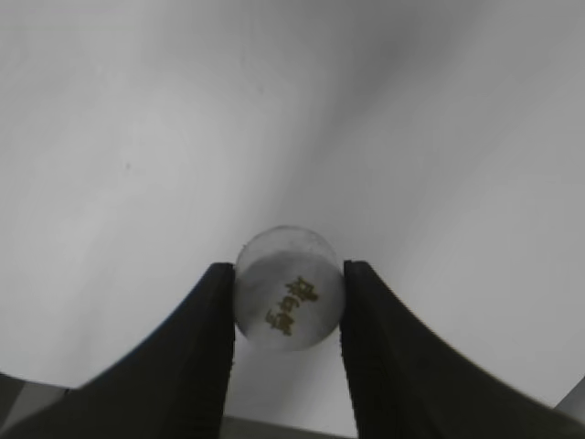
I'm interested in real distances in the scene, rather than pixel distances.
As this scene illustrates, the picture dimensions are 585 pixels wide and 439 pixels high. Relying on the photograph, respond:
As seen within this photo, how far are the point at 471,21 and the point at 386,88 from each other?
4.7 cm

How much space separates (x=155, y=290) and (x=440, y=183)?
174 millimetres

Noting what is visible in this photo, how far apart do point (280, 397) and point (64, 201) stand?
0.195 meters

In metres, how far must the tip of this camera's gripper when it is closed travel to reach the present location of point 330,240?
0.139

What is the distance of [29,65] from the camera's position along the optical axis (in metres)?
0.202

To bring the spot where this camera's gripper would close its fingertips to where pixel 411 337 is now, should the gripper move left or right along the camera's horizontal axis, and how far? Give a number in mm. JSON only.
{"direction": "right", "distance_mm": 22}

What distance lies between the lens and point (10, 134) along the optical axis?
215 mm

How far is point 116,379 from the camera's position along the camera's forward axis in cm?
7.0

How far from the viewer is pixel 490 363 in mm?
319

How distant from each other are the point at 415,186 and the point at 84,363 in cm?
23.3

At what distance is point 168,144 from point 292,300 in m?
0.137

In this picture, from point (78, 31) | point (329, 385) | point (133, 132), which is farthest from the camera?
point (329, 385)

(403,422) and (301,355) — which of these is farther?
(301,355)

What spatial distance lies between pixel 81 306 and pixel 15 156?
0.096 m

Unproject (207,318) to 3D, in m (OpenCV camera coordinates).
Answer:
(-0.017, 0.023, 0.088)

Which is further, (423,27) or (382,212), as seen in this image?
(382,212)

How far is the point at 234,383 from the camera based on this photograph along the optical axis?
1.010 ft

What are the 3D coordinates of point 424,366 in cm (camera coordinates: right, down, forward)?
(2.1, 2.6, 7.3)

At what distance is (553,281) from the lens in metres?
0.286

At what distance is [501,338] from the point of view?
12.10 inches

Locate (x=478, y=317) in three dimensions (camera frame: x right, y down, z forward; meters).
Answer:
(0.121, 0.075, 0.296)

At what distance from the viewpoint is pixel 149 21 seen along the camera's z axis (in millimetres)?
198

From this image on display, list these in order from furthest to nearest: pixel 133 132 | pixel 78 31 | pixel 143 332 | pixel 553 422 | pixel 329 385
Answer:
1. pixel 329 385
2. pixel 143 332
3. pixel 133 132
4. pixel 78 31
5. pixel 553 422

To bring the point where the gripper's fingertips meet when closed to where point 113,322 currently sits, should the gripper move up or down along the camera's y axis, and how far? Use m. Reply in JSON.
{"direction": "down", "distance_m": 0.047}

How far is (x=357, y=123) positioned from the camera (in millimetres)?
226

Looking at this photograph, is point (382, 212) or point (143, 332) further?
point (143, 332)

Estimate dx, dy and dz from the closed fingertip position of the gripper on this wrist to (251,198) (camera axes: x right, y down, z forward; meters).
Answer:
(-0.022, -0.028, 0.120)
